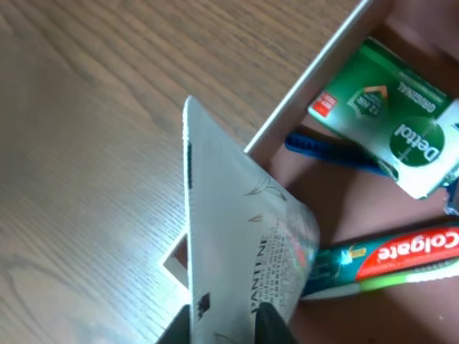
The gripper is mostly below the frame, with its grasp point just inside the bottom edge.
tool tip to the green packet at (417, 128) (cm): 16
